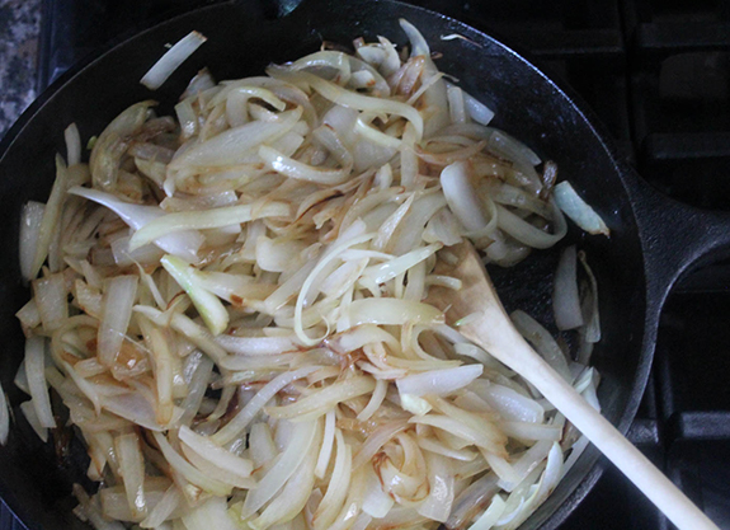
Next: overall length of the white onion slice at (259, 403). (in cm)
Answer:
5.5
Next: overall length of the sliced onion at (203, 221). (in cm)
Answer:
6.8
